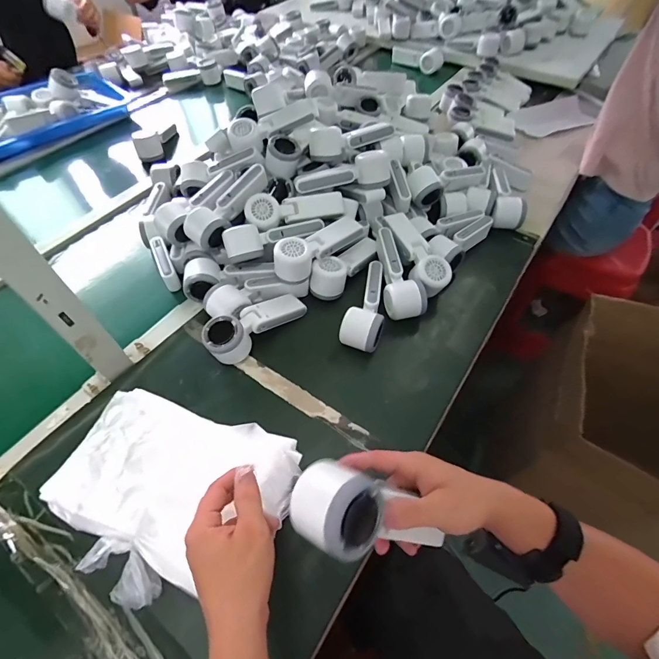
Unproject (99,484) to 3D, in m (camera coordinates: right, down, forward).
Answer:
(-0.245, 0.165, 0.402)

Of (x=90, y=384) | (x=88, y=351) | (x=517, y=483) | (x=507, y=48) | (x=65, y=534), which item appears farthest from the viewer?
(x=507, y=48)

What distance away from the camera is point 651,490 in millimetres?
613

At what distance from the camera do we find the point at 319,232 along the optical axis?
622 millimetres

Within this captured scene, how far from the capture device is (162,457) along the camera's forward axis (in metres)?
0.43

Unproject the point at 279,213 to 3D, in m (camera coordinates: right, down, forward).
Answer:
(-0.084, -0.193, 0.631)

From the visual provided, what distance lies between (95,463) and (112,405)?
7.1cm

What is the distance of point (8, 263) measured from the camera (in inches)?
14.19

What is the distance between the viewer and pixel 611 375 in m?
1.02

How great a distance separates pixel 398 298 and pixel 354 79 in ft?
2.01

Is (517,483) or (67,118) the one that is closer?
(517,483)

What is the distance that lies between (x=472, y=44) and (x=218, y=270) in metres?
1.07

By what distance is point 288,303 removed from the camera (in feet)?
1.98

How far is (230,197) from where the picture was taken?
62.4 cm

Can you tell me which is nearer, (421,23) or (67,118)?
(67,118)

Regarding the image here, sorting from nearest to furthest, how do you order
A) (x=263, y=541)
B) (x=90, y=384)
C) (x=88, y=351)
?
(x=263, y=541), (x=88, y=351), (x=90, y=384)

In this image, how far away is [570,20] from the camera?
3.976 feet

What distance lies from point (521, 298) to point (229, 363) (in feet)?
3.10

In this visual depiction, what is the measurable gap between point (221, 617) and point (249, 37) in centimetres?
152.8

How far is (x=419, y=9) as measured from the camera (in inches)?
48.31

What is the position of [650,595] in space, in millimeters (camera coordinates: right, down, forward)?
(276, 229, 325)

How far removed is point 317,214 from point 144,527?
50.7cm

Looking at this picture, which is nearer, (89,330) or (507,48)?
(89,330)
